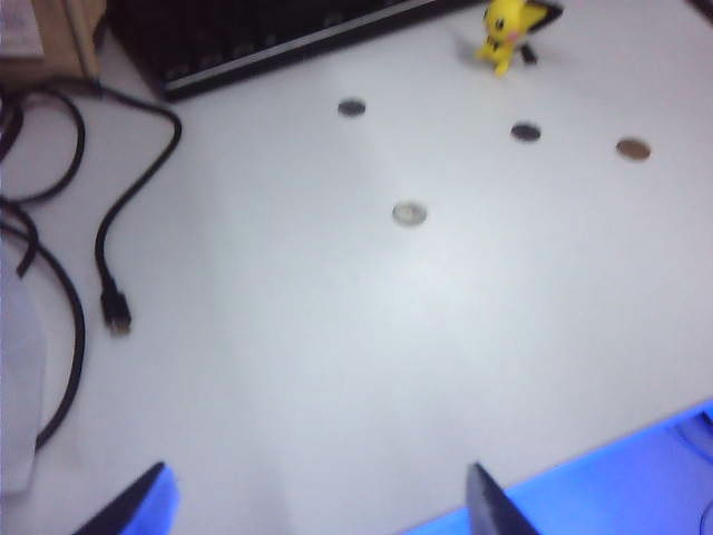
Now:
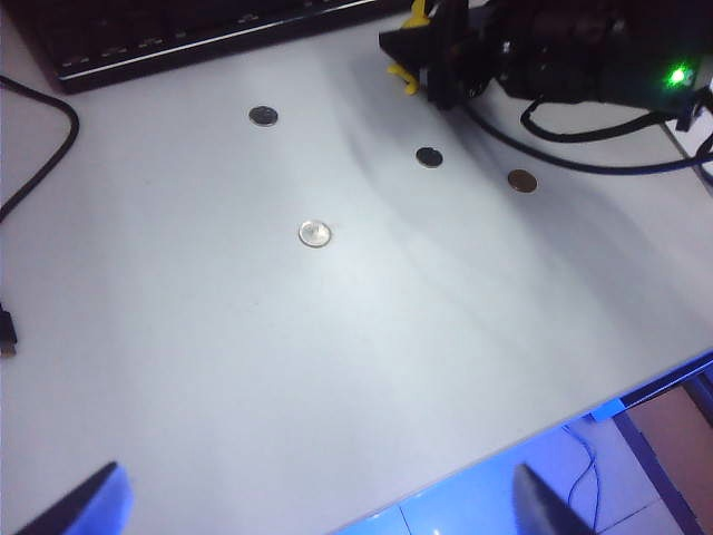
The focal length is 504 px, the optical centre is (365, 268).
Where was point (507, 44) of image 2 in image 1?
moved
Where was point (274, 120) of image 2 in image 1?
[362, 111]
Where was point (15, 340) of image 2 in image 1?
[129, 319]
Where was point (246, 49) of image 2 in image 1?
[333, 49]
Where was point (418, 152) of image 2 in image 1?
[513, 128]
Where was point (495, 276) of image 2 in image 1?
[611, 248]
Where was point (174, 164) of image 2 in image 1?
[268, 157]
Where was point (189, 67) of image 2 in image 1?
[280, 70]
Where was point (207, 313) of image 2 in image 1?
[305, 293]
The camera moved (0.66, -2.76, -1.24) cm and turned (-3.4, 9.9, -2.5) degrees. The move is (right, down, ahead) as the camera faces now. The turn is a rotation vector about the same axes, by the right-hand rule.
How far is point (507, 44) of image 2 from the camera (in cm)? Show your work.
Match in image 1: it moved, so can't triangulate
Estimated depth ≈ 28.3 cm
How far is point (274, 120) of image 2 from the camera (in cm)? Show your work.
Match in image 1: (362, 111)
Lens distortion: small
Corrected for the turn = (362, 111) rotated by (3.4, -9.9, 2.5) degrees = (281, 73)
Disparity in y = 73 - 120 = -47 px
Pixels from centre = 73 - 268 = -195 px
Depth = (focal length * move down - pixels from centre * move ahead) / disparity = (504 * (-2.76) - (-195) * (-1.24)) / (-47) = (-1391.04 - 241.8) / (-47) = -1632.84 / (-47) = 34.7 cm
